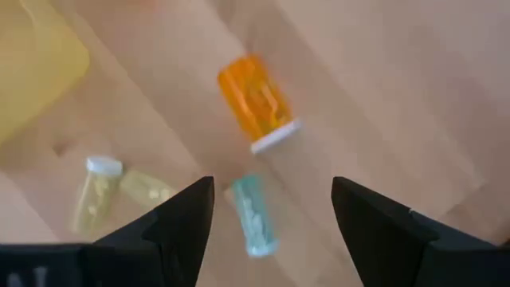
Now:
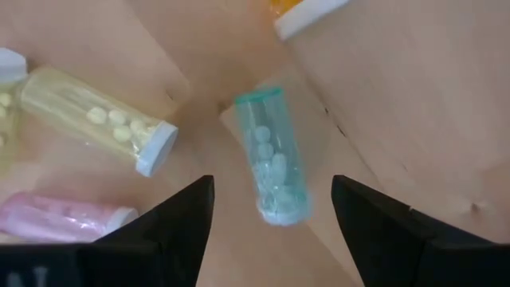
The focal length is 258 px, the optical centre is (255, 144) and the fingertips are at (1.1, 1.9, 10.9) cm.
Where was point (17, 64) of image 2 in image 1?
[119, 168]
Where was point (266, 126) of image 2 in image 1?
[249, 198]
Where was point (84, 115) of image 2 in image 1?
[147, 193]
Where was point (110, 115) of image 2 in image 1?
[161, 193]
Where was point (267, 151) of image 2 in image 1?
[250, 213]
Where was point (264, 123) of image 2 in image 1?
[248, 196]
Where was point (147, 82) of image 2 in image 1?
[181, 174]
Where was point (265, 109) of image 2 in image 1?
[248, 188]
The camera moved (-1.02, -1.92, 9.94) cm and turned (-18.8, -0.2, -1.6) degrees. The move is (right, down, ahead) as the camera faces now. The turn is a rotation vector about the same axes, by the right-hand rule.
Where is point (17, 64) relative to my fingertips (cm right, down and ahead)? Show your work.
Match in image 1: (119, 168)
Lens distortion: small
Without the rotation = (119, 168) rotated by (18.8, 0.2, 1.6) degrees = (117, 78)
Disparity in x = 117 - 17 = 100 px
Pixels from centre = 117 - 255 = -138 px
Depth = (focal length * move right - pixels from centre * move ahead) / disparity = (258 * (-1.02) - (-138) * 9.94) / 100 = (-263.16 - (-1371.72)) / 100 = 1108.56 / 100 = 11.1 cm
Right of the camera = (x - centre x) * depth / focal length = (17 - 255) * 11.1 / 258 = -10.2 cm
Down from the camera = (y - centre y) * depth / focal length = (64 - 144) * 11.1 / 258 = -3.4 cm
From the fingertips = (right, down, depth) - fingertips = (-10.2, -3.4, 11.1) - (1.1, 1.9, 10.9) = (-11.3, -5.3, 0.2) cm
If I closed now, would that point be between the fingertips? no
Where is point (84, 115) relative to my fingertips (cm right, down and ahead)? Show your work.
Match in image 1: (147, 193)
Lens distortion: small
Without the rotation = (147, 193) rotated by (18.8, 0.2, 1.6) degrees = (149, 105)
Disparity in x = 149 - 84 = 65 px
Pixels from centre = 149 - 255 = -106 px
Depth = (focal length * move right - pixels from centre * move ahead) / disparity = (258 * (-1.02) - (-106) * 9.94) / 65 = (-263.16 - (-1053.64)) / 65 = 790.48 / 65 = 12.2 cm
Right of the camera = (x - centre x) * depth / focal length = (84 - 255) * 12.2 / 258 = -8.1 cm
Down from the camera = (y - centre y) * depth / focal length = (115 - 144) * 12.2 / 258 = -1.4 cm
From the fingertips = (right, down, depth) - fingertips = (-8.1, -1.4, 12.2) - (1.1, 1.9, 10.9) = (-9.2, -3.3, 1.3) cm
If I closed now, would that point be between the fingertips? no
